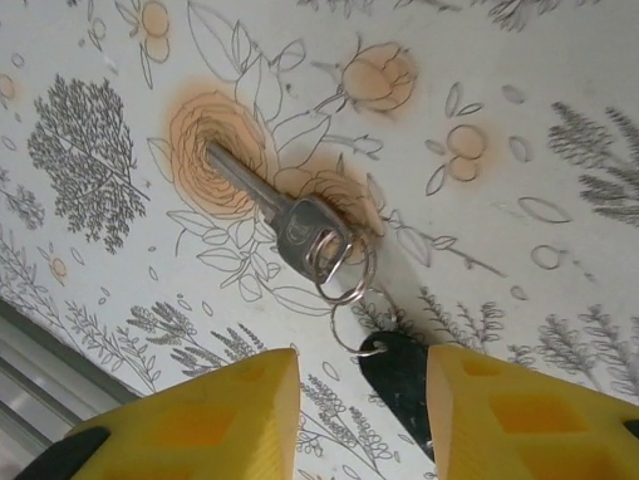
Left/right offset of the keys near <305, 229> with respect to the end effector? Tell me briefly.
Looks like 0.6 inches to the left.
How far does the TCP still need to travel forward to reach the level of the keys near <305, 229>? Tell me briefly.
Around 1.9 inches forward.
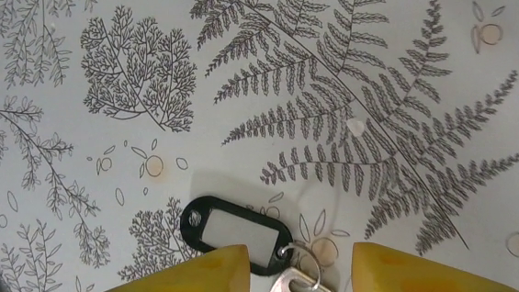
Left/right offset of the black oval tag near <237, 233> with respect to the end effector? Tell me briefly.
Looks like 1.0 inches to the left.
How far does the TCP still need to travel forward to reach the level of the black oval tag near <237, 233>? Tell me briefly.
Around 1.7 inches forward.
